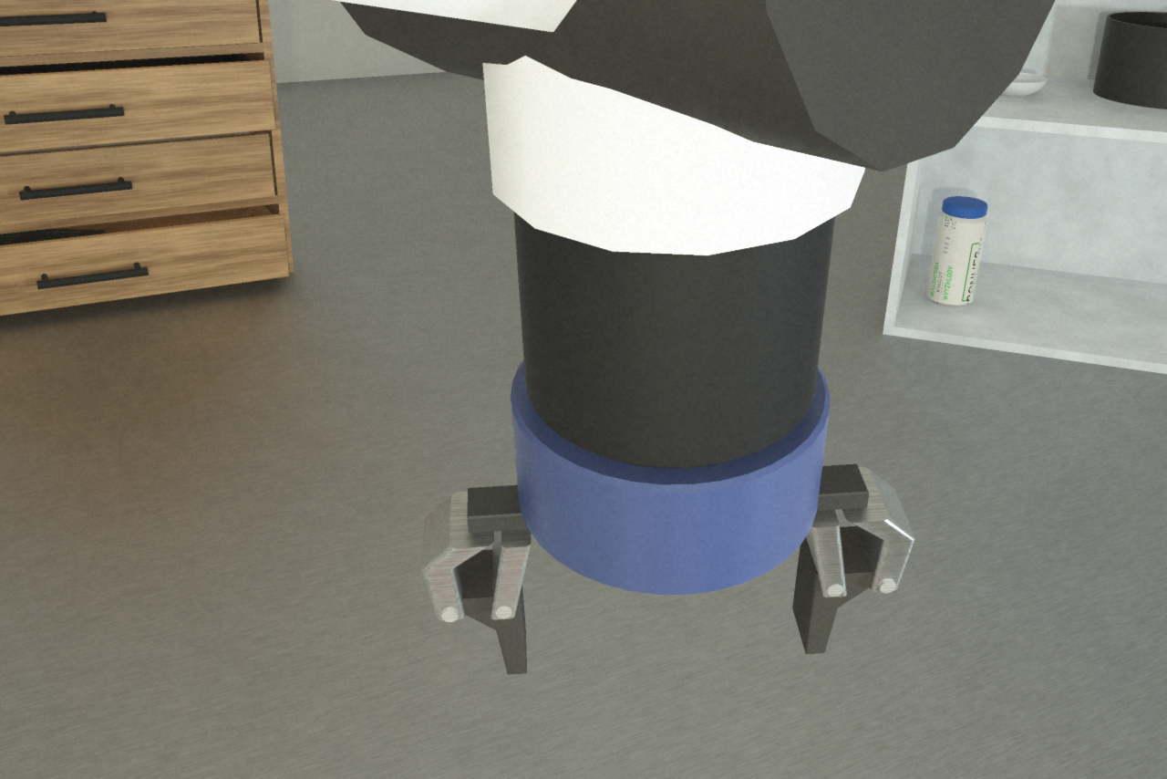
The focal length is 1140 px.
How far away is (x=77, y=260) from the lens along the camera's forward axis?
1481 mm

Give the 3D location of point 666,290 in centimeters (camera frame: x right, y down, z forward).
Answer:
(1.7, -2.0, 23.4)

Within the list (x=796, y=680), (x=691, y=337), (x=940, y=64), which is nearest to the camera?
(x=940, y=64)

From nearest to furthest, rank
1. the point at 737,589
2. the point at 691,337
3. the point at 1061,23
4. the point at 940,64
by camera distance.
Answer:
the point at 940,64 < the point at 691,337 < the point at 737,589 < the point at 1061,23

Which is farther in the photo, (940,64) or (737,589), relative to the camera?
(737,589)

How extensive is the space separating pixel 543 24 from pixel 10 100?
4.549ft

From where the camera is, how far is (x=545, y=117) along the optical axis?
0.714 feet

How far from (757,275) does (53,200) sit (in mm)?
1453

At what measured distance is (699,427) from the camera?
25.5 cm

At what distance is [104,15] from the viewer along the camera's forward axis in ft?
4.553

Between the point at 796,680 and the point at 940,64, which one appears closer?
the point at 940,64

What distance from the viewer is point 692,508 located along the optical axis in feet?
0.865

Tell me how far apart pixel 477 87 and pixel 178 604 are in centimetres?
219.0

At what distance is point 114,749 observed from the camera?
80.1 cm

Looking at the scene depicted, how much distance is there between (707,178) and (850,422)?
109.9 cm

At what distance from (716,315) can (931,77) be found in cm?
6.5

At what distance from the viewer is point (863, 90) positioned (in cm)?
18.2

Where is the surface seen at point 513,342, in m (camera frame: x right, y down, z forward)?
(-0.089, -0.060, 1.457)

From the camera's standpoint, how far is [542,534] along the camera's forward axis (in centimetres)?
29.2

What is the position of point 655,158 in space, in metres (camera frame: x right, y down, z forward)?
(0.013, -0.043, 0.213)

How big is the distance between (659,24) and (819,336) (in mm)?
110

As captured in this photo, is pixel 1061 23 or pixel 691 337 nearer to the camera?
pixel 691 337

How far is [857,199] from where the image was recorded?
6.807 feet
